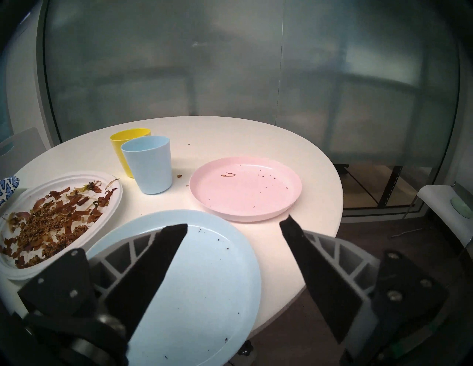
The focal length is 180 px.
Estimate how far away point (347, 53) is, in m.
0.722
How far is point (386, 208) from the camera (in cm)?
127.5
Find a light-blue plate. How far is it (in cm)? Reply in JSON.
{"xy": [199, 318], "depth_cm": 13.9}
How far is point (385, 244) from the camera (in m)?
1.074
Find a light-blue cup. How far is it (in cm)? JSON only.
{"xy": [146, 154], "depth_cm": 25.1}
